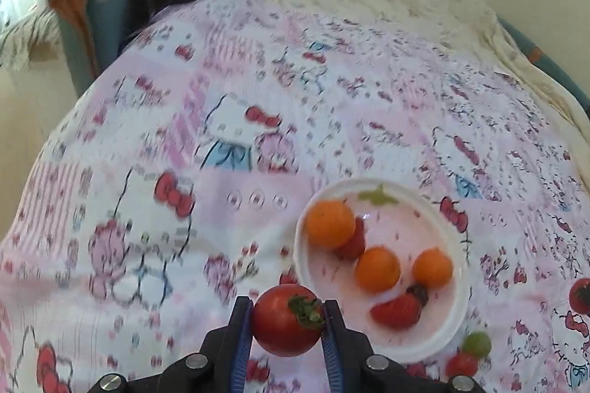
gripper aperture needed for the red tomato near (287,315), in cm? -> 3 cm.
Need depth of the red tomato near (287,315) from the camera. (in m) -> 0.10 m.
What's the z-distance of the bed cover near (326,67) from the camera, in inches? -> 17 in.
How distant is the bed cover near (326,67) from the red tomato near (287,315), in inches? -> 18 in.
